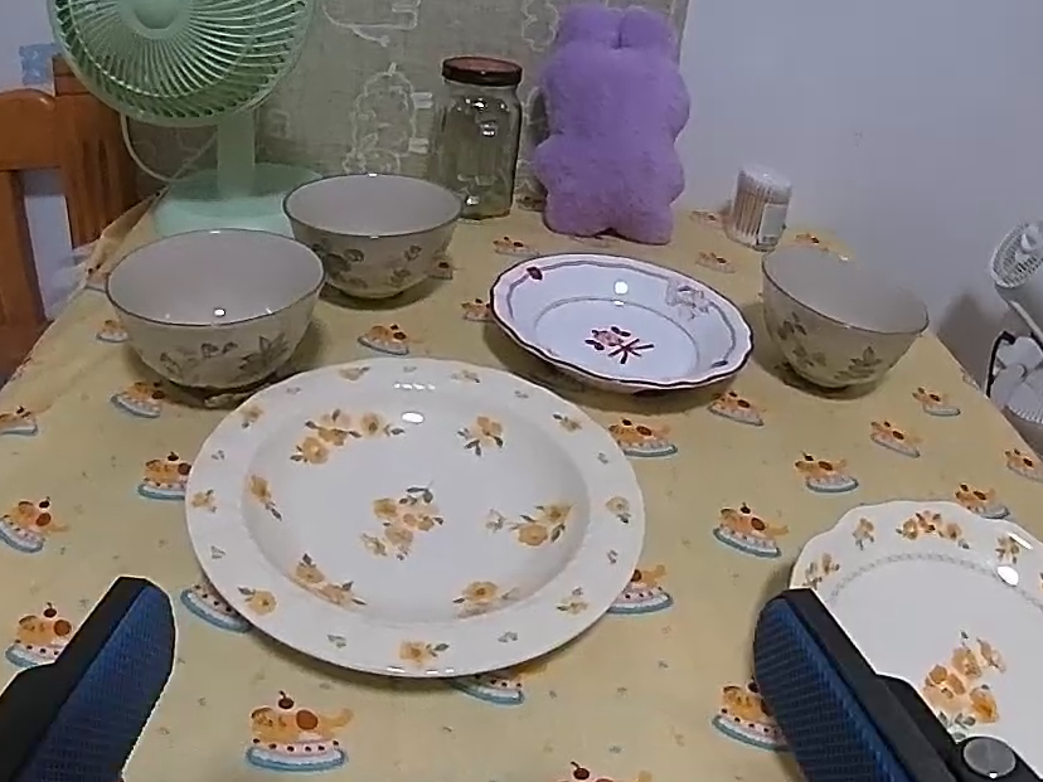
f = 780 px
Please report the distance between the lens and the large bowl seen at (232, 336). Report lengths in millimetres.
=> 379 millimetres.
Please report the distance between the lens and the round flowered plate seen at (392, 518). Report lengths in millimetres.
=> 364 millimetres.
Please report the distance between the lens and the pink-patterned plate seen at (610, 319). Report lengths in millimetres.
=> 547 millimetres.
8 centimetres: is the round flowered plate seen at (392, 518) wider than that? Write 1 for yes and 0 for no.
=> 1
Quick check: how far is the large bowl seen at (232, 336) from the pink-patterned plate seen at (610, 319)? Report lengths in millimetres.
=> 279 millimetres.
